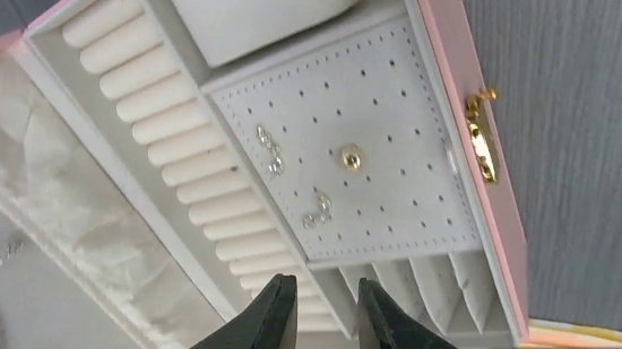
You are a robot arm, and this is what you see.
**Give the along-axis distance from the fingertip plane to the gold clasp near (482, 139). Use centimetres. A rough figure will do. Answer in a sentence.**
The forward offset of the gold clasp near (482, 139) from the gripper's fingertips along the gripper's pointing direction is 5 centimetres.

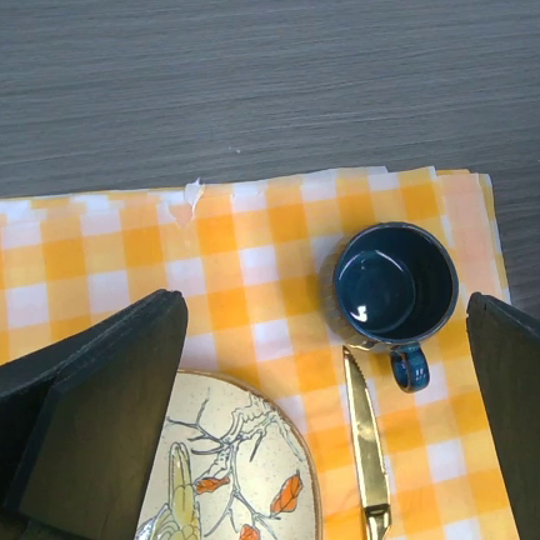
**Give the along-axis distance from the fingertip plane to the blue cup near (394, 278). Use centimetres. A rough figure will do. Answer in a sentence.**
The forward offset of the blue cup near (394, 278) from the gripper's fingertips along the gripper's pointing direction is 12 centimetres.

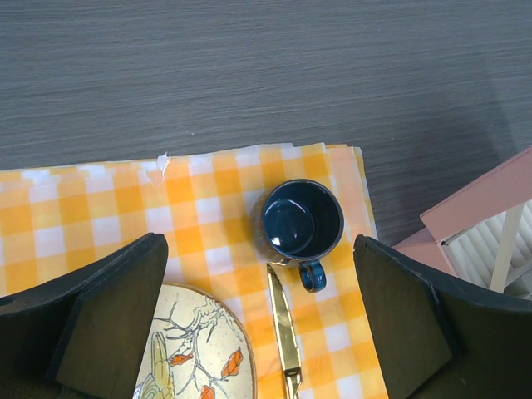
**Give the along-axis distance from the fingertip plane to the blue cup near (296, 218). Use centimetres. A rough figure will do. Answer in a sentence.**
The forward offset of the blue cup near (296, 218) from the gripper's fingertips along the gripper's pointing direction is 13 centimetres.

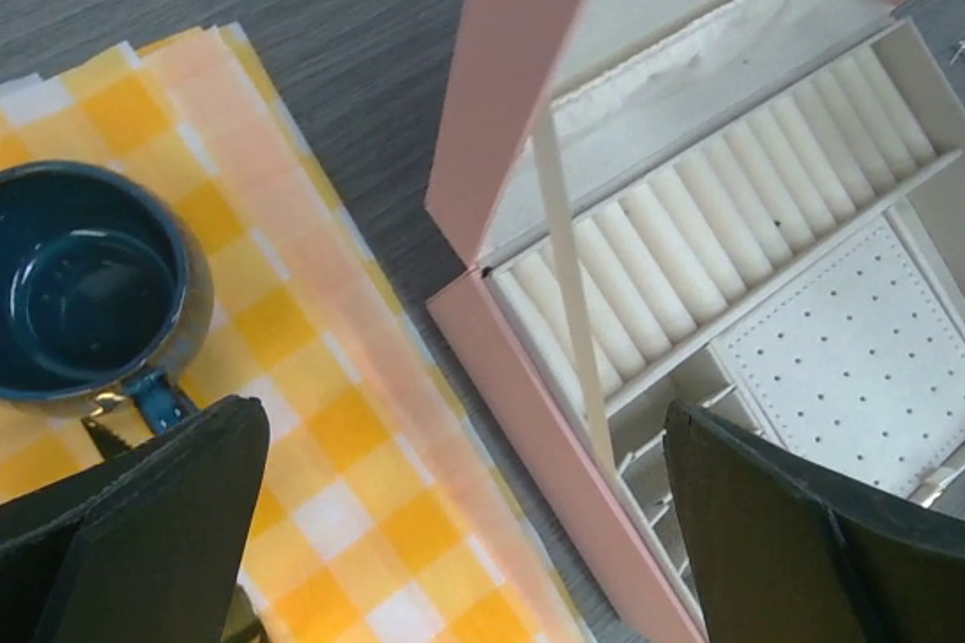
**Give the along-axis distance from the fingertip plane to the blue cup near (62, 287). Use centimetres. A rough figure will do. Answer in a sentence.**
The forward offset of the blue cup near (62, 287) from the gripper's fingertips along the gripper's pointing direction is 10 centimetres.

